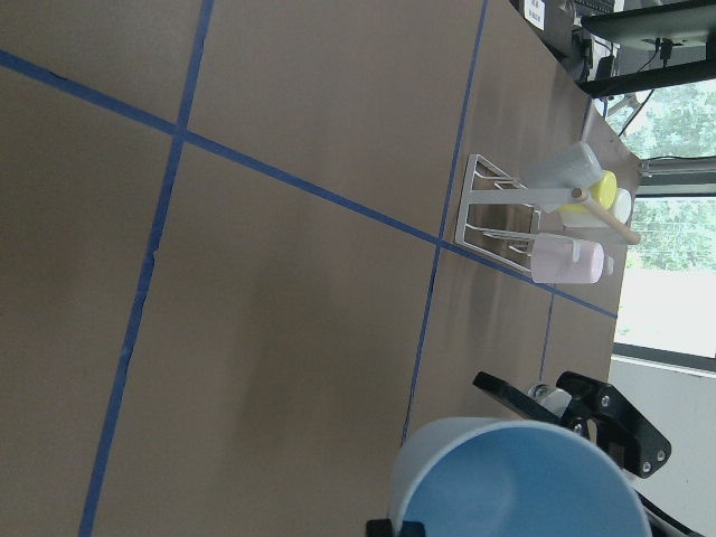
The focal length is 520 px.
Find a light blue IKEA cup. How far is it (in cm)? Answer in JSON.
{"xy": [471, 476], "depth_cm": 26.6}
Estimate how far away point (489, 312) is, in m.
0.829
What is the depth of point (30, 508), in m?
0.374
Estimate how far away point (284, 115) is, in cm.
51.1
